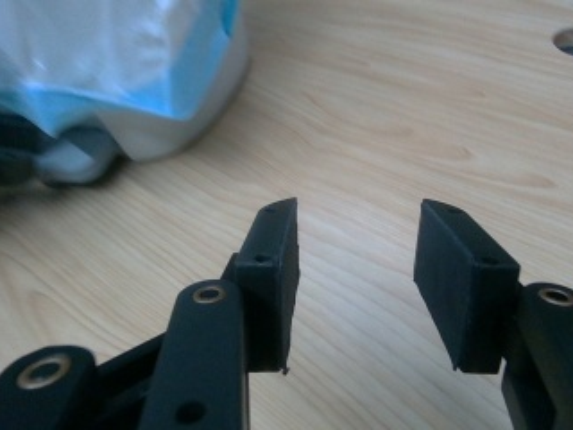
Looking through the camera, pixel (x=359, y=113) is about 28.3 centimeters away.
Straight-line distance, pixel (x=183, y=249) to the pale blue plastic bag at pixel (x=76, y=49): 11.7 centimeters.
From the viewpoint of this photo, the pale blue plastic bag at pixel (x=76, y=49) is 20.2 centimeters away.
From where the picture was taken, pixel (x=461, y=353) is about 7.6 centimeters away.
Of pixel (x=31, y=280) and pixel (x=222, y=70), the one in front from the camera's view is pixel (x=31, y=280).
